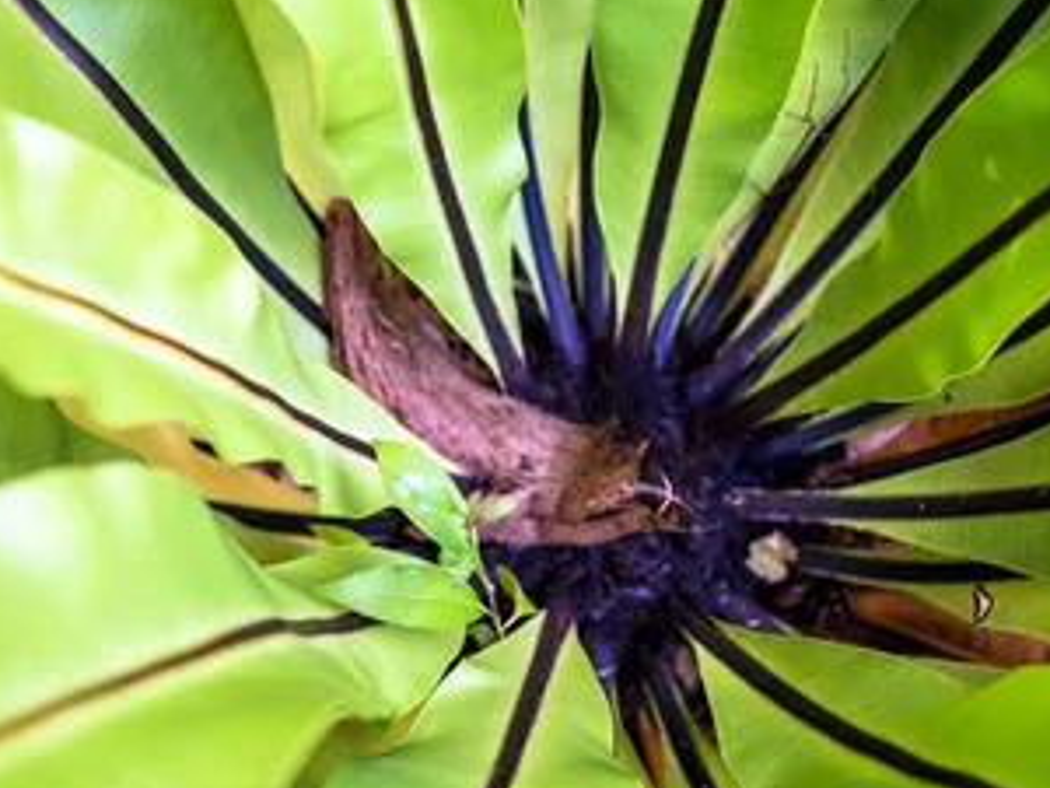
From this vantage point, how far off is the brown dried leaf at pixel (474,404) in mm? Leave out the unit.
Answer:
669
What's the range from the camera to the green leaf at pixel (407,597) in mm? Leave out the unit.
Answer:
574
What's the as-the-crow-flies distance from the green leaf at pixel (407,597) to the brown dried leaf at pixel (474,404) in mm? Leave out the unit.
Answer:
118
the depth at the spot at (103,40) in mm? Leave out the unit.
Answer:
620
